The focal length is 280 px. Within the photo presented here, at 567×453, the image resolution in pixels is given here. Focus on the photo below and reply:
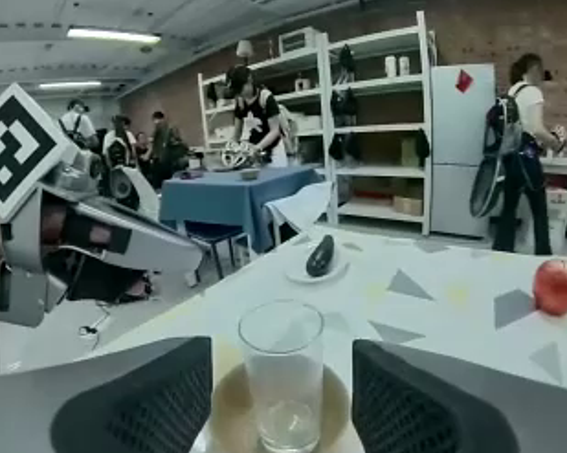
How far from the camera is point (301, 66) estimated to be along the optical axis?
297.9cm

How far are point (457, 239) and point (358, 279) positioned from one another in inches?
88.22

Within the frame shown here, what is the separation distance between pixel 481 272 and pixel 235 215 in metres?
1.082

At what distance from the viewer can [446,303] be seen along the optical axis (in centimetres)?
38.6

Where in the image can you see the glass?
(285, 375)

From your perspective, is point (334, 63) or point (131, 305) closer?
point (131, 305)

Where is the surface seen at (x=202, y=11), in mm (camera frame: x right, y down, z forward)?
(-1114, -2923, 3106)

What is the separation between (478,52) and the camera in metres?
2.065

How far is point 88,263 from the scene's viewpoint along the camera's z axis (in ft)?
0.654

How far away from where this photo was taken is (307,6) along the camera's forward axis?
275.6cm

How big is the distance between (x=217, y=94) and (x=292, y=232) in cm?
296.3

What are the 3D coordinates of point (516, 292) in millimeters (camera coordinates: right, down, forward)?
(378, 113, 373)

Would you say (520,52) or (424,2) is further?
(424,2)

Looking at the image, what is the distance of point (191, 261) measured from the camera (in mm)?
220

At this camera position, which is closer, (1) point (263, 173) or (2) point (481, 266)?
(2) point (481, 266)

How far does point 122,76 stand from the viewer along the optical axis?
482.0cm

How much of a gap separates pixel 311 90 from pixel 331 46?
480 millimetres

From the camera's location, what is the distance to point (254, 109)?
196.2 cm
